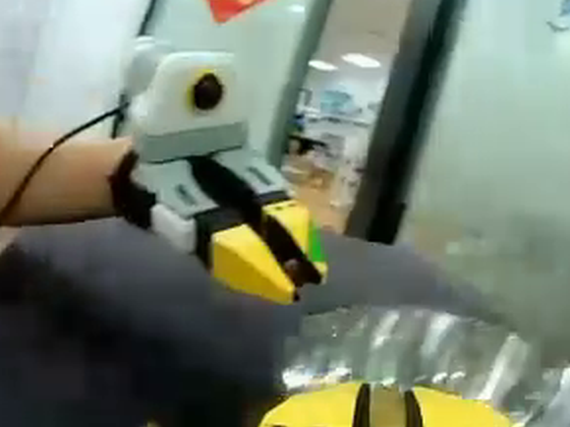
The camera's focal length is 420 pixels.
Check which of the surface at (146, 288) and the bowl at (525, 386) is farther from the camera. The surface at (146, 288).
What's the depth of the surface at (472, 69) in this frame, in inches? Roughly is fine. 30 in.
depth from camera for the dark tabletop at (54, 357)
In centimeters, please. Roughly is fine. 27 cm.
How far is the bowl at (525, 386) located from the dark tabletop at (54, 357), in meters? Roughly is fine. 0.34 m.
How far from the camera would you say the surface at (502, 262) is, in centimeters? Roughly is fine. 64 cm.
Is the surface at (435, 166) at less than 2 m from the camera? Yes.
